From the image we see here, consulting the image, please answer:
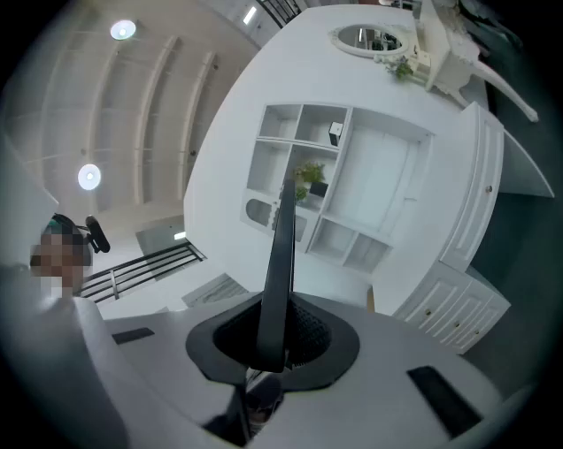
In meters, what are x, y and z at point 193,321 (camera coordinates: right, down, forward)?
(-0.047, 0.051, 0.054)

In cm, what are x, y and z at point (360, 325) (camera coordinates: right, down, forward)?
(4.1, 5.3, 5.4)

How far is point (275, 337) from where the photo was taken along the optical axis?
2.54 inches

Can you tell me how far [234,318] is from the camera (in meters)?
0.06

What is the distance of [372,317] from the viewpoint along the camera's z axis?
5.8cm

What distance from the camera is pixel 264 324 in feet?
0.23

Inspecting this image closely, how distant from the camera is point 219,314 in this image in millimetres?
63

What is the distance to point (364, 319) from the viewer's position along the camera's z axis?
0.192 feet

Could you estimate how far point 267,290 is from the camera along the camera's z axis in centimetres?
8.5

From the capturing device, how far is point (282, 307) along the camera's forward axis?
79 mm

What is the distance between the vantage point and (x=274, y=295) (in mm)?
84

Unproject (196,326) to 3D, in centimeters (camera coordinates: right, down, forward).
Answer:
(-4.1, 5.0, 5.0)
